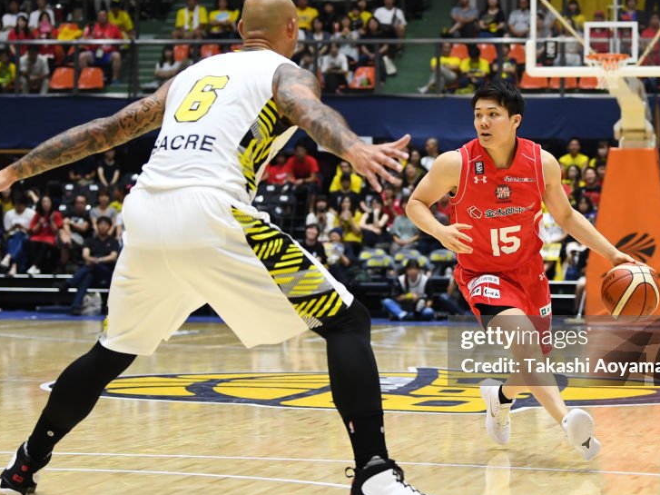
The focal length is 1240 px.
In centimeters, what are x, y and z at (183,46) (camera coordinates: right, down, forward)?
(-252, -346, 2142)

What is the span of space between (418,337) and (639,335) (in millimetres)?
3438

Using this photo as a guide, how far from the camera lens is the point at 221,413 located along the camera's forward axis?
7.99 m

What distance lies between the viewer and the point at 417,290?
18070 millimetres

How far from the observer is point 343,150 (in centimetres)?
439

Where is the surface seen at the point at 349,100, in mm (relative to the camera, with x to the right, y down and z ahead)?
(321, -2363, 19873)

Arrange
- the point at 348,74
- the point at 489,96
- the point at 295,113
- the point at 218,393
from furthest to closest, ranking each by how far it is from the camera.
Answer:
the point at 348,74 > the point at 218,393 > the point at 489,96 > the point at 295,113

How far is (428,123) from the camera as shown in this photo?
19518 mm

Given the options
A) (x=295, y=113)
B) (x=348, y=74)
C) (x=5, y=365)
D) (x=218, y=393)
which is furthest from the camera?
(x=348, y=74)

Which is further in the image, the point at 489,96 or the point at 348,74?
the point at 348,74

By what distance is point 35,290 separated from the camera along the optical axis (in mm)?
19841

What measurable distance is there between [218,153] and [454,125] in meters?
14.7

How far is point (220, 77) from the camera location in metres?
5.02

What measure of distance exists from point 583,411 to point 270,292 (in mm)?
2112

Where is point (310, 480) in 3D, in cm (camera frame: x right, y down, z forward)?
(-9, 107, 569)

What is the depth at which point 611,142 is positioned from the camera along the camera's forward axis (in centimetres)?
1911

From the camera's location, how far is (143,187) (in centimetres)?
492

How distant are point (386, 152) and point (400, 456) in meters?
2.54

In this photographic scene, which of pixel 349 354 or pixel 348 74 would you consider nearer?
pixel 349 354

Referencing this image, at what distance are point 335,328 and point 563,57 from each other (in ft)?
40.3

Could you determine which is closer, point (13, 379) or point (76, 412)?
point (76, 412)

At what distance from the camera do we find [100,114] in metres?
20.5

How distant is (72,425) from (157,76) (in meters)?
16.6
